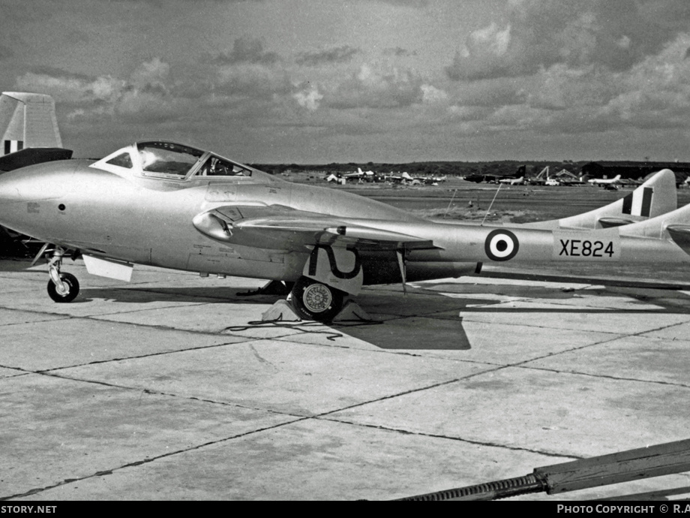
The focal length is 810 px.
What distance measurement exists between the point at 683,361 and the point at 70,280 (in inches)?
336

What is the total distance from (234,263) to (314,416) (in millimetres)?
5161

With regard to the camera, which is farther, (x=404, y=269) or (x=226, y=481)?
(x=404, y=269)

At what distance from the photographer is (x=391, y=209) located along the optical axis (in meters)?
12.1

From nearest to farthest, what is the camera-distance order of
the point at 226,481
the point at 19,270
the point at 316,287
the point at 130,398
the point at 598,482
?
the point at 598,482 < the point at 226,481 < the point at 130,398 < the point at 316,287 < the point at 19,270

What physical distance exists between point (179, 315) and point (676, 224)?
23.9ft

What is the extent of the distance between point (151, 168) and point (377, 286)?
16.9 feet

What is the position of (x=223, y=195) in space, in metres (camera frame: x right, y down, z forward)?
(-1.67, -0.87, 11.19)

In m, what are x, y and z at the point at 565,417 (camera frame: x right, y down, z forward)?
(1.78, 1.27, 6.49)

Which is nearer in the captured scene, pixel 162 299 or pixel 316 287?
pixel 316 287

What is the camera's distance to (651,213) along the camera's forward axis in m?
14.1

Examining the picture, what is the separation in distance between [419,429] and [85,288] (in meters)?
9.31

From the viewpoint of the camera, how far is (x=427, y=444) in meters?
5.76

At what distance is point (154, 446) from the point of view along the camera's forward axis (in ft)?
18.4

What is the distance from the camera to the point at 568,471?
13.7ft

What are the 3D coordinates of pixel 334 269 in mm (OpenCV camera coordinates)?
(-144, 144, 10773)

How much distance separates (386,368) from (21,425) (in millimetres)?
3569

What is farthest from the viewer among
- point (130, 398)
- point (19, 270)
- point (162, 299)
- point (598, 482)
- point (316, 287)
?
point (19, 270)

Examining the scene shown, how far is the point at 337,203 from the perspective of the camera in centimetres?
1169

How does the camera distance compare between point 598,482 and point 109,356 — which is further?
point 109,356

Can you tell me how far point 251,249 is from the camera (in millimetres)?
11210

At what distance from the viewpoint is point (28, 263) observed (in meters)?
18.2

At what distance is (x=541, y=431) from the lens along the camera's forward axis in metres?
6.10
